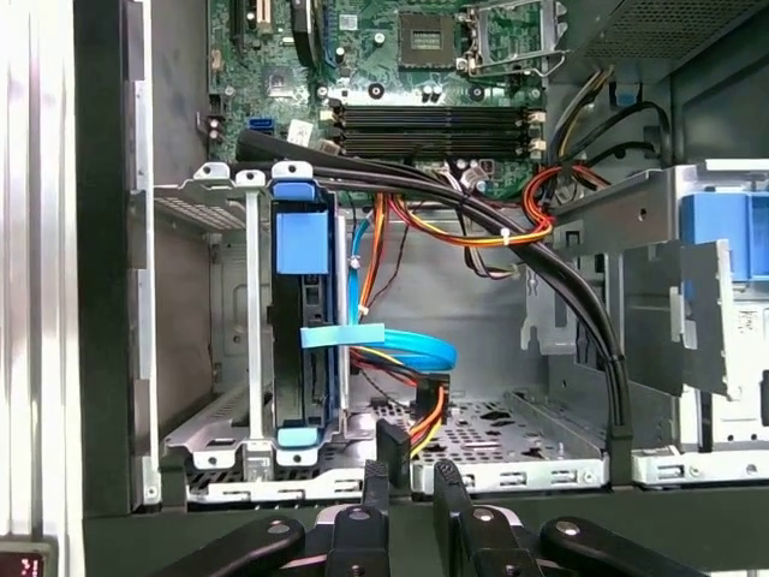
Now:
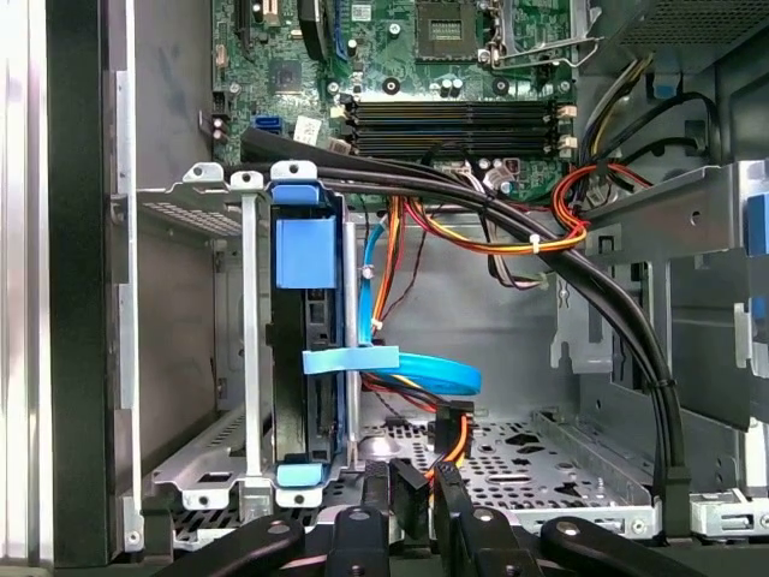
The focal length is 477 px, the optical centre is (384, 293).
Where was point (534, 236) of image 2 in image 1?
[504, 230]
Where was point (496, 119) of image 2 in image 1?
[473, 123]
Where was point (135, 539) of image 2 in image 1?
[153, 493]
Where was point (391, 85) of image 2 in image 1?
[376, 90]
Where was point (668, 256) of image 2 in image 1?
[621, 248]
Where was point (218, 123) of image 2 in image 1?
[214, 123]
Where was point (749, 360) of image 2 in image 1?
[681, 334]
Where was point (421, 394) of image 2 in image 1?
[403, 370]
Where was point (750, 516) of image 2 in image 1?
[681, 466]
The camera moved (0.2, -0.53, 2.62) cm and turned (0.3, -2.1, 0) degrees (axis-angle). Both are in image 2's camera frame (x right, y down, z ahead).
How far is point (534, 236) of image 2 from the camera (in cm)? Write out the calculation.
In image 1: (504, 230)
Lens distortion: small
Corrected for the turn = (504, 230) rotated by (-0.3, 2.1, 0) degrees = (523, 232)
Disparity in x = 523 - 534 = -11 px
Pixels from centre = 523 - 384 = 139 px
Depth = (focal length · move right - pixels from centre · move ahead) / disparity = (477 · 0.2 - 139 · 2.62) / (-11) = (95.4 - 364.18) / (-11) = -268.78 / (-11) = 24.4 cm
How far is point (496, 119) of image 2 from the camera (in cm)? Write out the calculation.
In image 1: (473, 123)
Lens distortion: small
Corrected for the turn = (473, 123) rotated by (-0.3, 2.1, 0) degrees = (491, 125)
Disparity in y = 125 - 119 = 6 px, too small to triangulate
Depth by eye ≈ 31.7 cm
